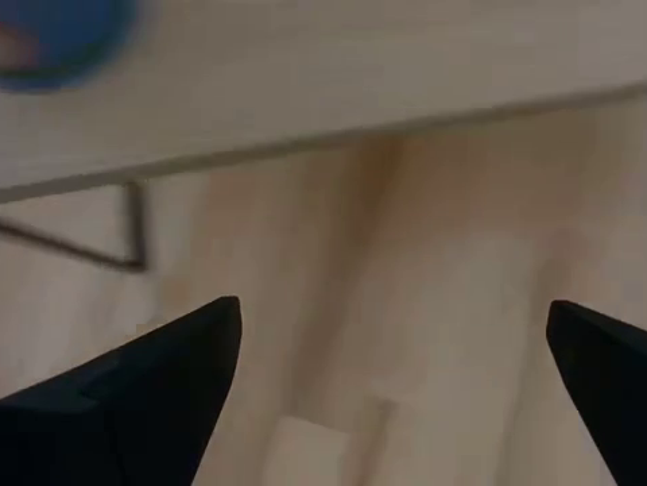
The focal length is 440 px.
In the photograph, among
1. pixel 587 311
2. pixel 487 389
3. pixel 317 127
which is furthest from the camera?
pixel 487 389

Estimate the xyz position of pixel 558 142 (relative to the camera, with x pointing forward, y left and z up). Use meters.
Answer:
(0.290, -0.164, 0.070)

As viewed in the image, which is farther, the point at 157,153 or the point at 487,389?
the point at 487,389

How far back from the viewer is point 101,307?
0.28m

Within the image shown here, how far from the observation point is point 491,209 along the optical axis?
282 mm

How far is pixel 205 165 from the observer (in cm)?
14.6

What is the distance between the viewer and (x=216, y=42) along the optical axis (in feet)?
0.48

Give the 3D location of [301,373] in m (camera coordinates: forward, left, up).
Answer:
(0.266, 0.013, -0.079)

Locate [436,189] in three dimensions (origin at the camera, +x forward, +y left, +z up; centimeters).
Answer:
(28.7, -7.6, 3.6)

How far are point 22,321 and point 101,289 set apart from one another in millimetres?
49

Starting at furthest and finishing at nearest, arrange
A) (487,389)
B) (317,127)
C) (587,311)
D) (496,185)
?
(496,185) → (487,389) → (317,127) → (587,311)

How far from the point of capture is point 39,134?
14.4 cm

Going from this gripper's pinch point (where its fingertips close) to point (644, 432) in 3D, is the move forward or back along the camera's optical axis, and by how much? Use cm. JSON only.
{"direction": "back", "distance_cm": 3.6}

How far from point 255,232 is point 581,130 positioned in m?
0.24

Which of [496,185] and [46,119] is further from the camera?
[496,185]

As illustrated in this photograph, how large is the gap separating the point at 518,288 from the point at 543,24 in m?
0.17

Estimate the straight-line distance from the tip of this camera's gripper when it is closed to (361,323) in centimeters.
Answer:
16.5

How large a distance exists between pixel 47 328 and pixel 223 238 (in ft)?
0.38

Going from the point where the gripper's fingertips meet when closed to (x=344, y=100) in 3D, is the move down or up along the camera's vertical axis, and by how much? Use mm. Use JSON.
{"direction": "up", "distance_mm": 66}

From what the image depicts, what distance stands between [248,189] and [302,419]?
0.15 meters

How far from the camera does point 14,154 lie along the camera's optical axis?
0.14 meters

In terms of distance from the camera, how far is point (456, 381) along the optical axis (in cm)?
26.0

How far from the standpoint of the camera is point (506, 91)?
0.460 ft

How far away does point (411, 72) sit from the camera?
0.14 metres

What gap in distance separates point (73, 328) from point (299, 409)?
146 mm

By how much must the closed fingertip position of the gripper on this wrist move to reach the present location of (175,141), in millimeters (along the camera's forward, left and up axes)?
(34, 67, 52)

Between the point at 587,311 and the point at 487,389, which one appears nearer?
the point at 587,311
